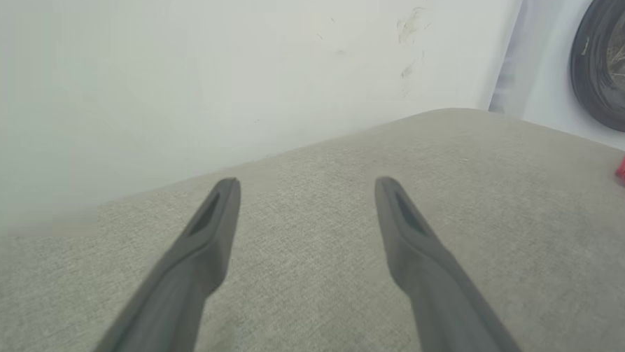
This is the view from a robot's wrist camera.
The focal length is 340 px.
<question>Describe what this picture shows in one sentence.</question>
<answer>Two grey gripper fingers reach over a bare, speckled grey-beige surface in front of a scuffed white background, with a round black object and a bit of something red at the right edge.</answer>
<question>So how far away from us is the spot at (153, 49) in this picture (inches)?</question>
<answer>About 15.0 inches.</answer>
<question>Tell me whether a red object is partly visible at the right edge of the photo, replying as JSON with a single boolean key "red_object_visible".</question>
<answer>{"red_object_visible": true}</answer>
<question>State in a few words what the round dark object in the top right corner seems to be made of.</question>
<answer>Black rubber or plastic</answer>
